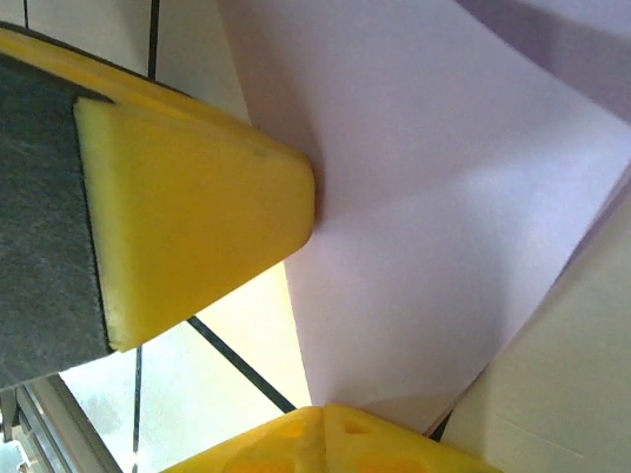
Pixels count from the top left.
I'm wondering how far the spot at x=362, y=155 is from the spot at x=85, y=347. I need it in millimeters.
~50 millimeters

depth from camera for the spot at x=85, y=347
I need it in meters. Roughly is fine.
~0.06 meters

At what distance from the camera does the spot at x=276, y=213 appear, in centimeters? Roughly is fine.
~8 centimeters

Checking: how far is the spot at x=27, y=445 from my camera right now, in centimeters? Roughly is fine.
~30 centimeters

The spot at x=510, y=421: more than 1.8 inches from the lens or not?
yes

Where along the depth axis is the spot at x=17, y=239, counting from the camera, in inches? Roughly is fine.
~2 inches

